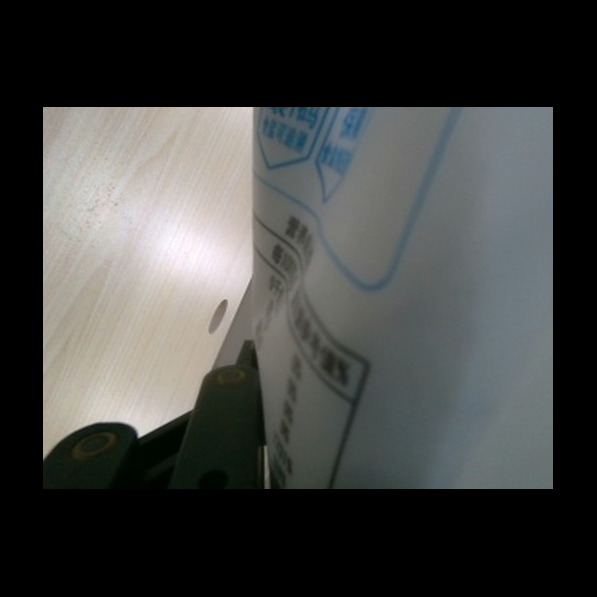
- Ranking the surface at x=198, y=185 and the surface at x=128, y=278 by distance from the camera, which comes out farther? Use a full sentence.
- Ranking the surface at x=198, y=185 and the surface at x=128, y=278 by depth, the farther comes out as the surface at x=198, y=185.
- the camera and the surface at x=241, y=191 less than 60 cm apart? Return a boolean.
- True
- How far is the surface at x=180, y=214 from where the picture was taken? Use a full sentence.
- The surface at x=180, y=214 appears at a camera distance of 26.4 cm.
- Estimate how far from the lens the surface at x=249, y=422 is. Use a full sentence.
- The surface at x=249, y=422 is at a depth of 7.2 cm.
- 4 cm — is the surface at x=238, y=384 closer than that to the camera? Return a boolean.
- False
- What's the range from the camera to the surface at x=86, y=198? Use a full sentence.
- The surface at x=86, y=198 sits 17.0 cm from the camera.
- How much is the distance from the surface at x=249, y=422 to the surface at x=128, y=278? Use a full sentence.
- The distance from the surface at x=249, y=422 to the surface at x=128, y=278 is 19.8 cm.
